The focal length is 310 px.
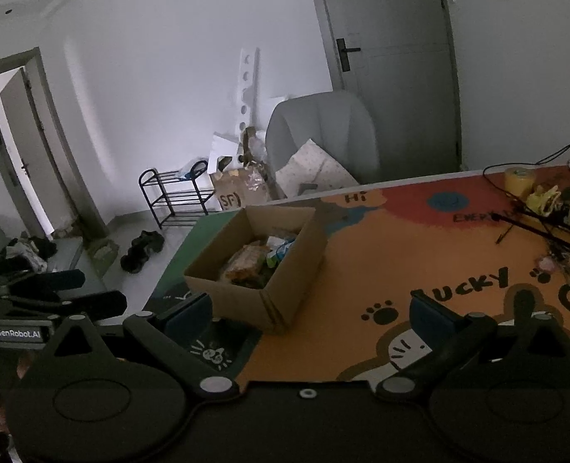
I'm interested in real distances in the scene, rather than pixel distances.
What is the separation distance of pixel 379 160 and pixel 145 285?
1.638 metres

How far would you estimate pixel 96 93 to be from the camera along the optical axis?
2.145m

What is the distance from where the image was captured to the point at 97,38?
6.128 feet

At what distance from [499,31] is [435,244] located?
4.080ft

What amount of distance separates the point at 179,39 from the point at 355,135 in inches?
62.26

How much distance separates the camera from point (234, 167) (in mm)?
2120

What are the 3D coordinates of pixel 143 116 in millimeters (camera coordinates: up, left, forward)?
(906, 1154, 2214)

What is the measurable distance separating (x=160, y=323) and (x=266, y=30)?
7.017 ft

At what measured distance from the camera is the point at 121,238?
103.33 inches

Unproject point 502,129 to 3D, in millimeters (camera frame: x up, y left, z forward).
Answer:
(511, -1089, 1230)

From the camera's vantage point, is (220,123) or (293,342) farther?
(220,123)

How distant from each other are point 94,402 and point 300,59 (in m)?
2.140

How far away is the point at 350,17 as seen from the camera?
1614 millimetres

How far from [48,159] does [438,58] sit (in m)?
3.399

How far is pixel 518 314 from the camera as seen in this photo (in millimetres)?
338

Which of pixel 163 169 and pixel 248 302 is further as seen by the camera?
pixel 163 169

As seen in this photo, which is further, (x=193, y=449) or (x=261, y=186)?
(x=261, y=186)

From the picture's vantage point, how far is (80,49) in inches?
75.71

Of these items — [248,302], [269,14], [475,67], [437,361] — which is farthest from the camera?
[269,14]

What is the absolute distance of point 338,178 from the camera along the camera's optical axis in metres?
1.247

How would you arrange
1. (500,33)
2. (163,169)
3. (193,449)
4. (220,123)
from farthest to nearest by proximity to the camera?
1. (163,169)
2. (220,123)
3. (500,33)
4. (193,449)

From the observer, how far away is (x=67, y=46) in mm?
1905

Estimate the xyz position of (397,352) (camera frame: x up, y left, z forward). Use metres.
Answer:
(-0.159, -0.143, 0.365)
